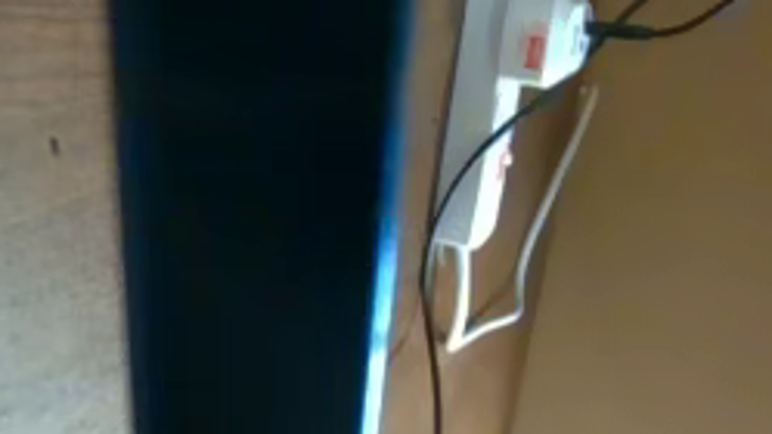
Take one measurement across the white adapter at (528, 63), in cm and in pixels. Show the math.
Physical size ≈ 5.9 cm
Edges: (460, 53), (570, 70)
Apparent size = √((570 − 460)² + (70 − 53)²) = 111 px
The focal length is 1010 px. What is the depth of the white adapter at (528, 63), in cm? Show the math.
Depth = focal length × physical size ÷ apparent size = 1010 × 5.9 ÷ 111 = 53.7 cm
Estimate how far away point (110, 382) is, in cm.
30.9
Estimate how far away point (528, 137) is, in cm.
76.1
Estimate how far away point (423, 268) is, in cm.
58.9
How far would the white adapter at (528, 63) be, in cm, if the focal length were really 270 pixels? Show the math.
Depth = focal length × physical size ÷ apparent size = 270 × 5.9 ÷ 111 = 14.4 cm
